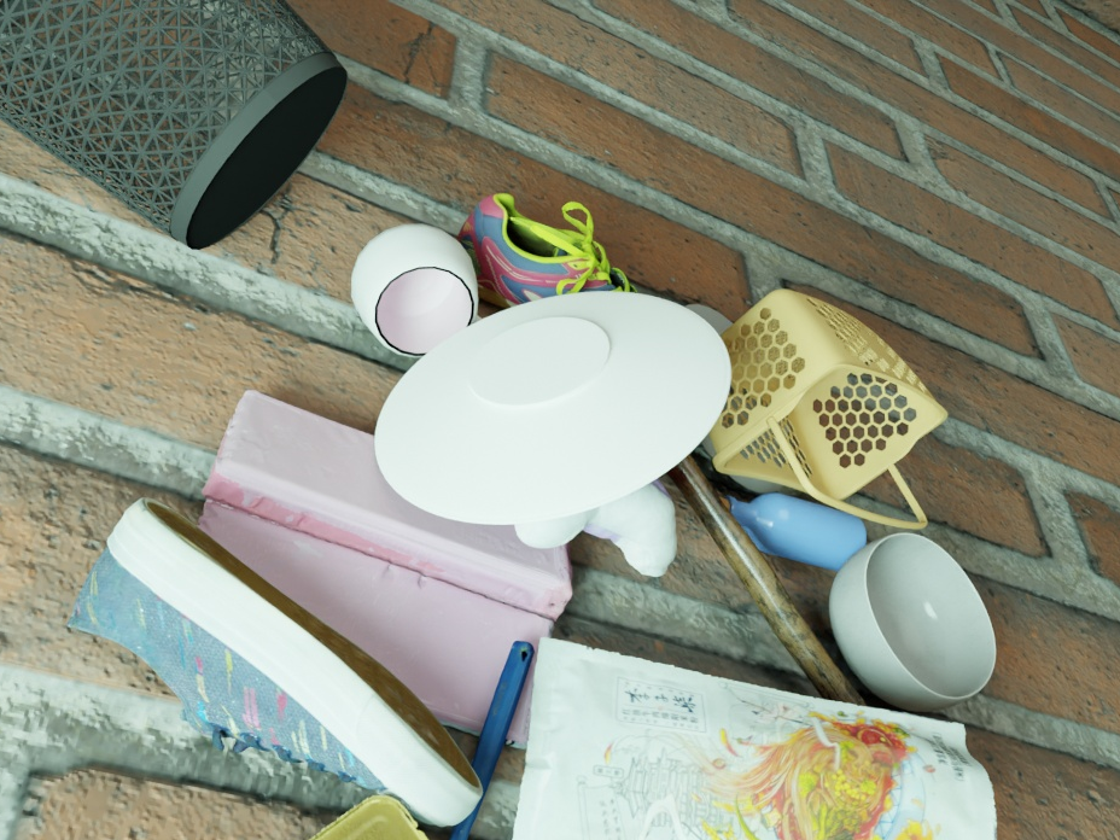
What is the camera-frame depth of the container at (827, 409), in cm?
84.4
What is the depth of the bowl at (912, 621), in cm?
84.0
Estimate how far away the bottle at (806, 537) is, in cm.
86.7
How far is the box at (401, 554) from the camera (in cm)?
67.0
